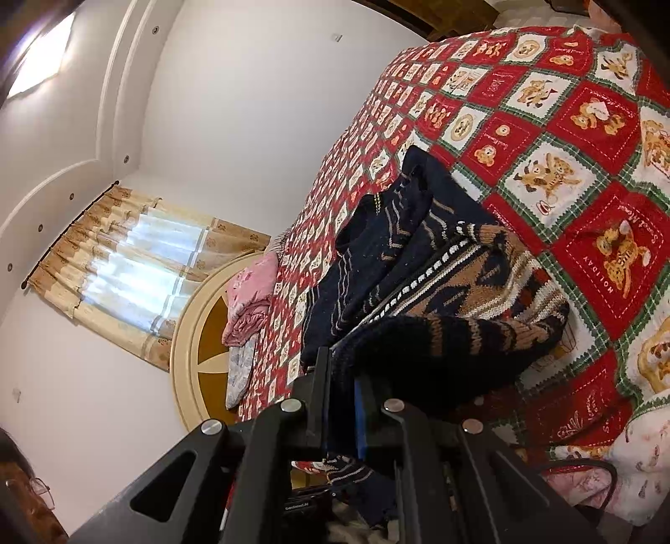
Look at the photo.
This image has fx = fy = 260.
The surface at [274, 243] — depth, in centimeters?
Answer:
194.3
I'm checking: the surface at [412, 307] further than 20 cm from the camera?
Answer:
Yep.
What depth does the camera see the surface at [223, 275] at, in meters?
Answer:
1.911
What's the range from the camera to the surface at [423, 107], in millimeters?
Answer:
443
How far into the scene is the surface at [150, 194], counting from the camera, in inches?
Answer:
81.7
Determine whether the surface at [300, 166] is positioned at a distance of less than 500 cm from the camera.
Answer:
Yep.
